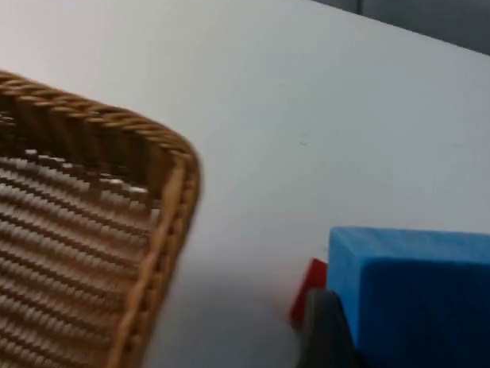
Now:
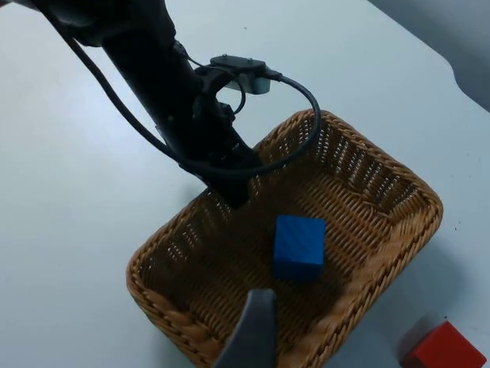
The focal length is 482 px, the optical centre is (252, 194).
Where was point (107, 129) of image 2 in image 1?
out of view
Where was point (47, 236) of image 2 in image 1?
out of view
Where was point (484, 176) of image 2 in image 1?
[323, 79]
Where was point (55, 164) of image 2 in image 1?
out of view
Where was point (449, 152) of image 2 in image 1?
[278, 68]
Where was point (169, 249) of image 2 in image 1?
out of view
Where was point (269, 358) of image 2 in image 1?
on the gripper
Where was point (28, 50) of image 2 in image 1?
out of view
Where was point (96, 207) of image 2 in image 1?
out of view
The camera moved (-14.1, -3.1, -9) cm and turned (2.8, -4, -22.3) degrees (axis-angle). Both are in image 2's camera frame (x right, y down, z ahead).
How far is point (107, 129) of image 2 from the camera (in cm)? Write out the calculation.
In image 1: out of view, so can't triangulate
Depth ~ 61.7 cm
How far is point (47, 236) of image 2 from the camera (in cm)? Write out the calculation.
In image 1: out of view, so can't triangulate
Depth ~ 54.4 cm
